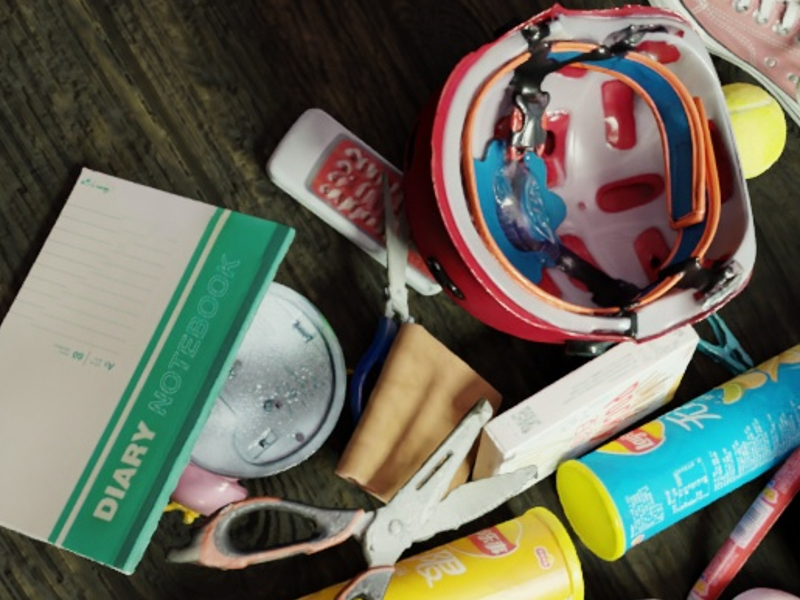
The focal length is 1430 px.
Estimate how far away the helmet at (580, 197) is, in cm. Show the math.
Edges: (406, 175), (745, 175)
Real size ~ 21.0 cm
Size in the image = 745 - 406 = 339 px
Distance = focal length * real size / size in the image = 1430 * 21.0 / 339 = 88.6 cm
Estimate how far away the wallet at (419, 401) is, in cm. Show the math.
Edges: (458, 356), (353, 483)
Real size ~ 10.2 cm
Size in the image = sqrt((458 - 353)**2 + (483 - 356)**2) = 165 px
Distance = focal length * real size / size in the image = 1430 * 10.2 / 165 = 88.4 cm
